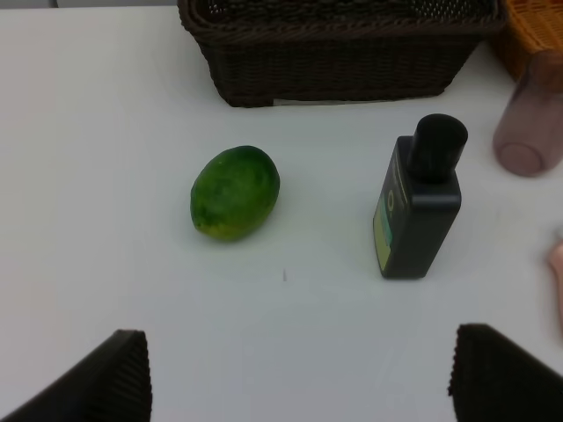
Input: Estimate the offset from the camera to the cup in cm, expressed along x right, y up, z backward.
Output: [20.6, 8.0, -45.5]
